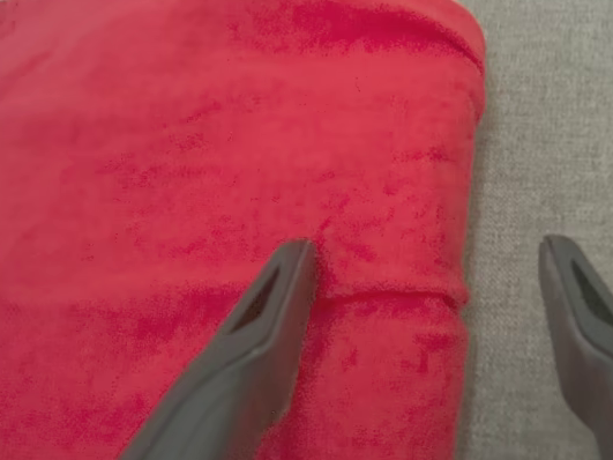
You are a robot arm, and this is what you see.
The camera's distance to point x=122, y=422 comes out to 10.6 cm.
Point x=122, y=422 and point x=37, y=6 sit about 12.2 cm from each other.
Measured from the camera, point x=37, y=6 is 17.4 cm away.
Point x=410, y=84 sits 12.5 cm from the camera.
Point x=410, y=84 lies at a distance from point x=251, y=51 of about 3.7 cm.
The direct distance between point x=73, y=340 and point x=238, y=391 works out to 4.5 cm.
Point x=548, y=252 is at a depth of 9.9 cm.
From the lens, point x=251, y=51 is about 13.4 cm away.
